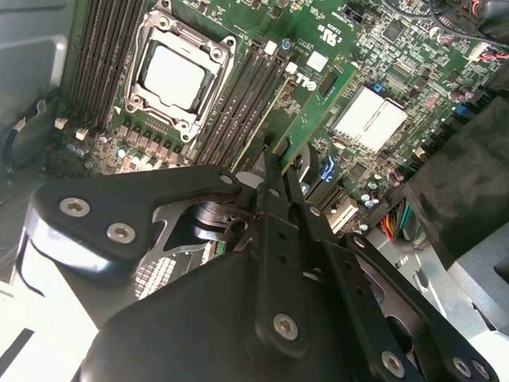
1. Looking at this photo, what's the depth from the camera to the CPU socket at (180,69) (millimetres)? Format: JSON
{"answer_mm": 256}
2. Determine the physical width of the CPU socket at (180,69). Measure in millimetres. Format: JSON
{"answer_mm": 76}
